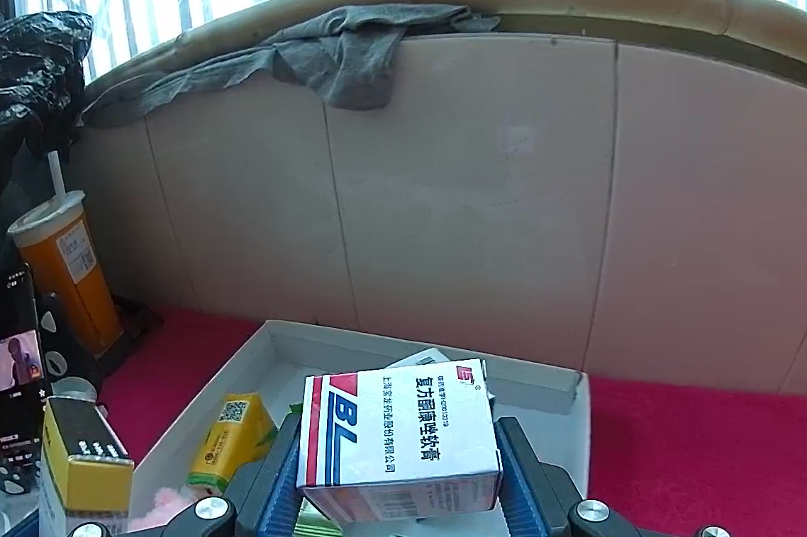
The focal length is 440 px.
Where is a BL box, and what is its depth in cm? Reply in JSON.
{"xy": [397, 436], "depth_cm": 10.2}
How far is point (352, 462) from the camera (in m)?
0.10
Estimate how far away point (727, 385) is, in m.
0.29
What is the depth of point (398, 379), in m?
0.11
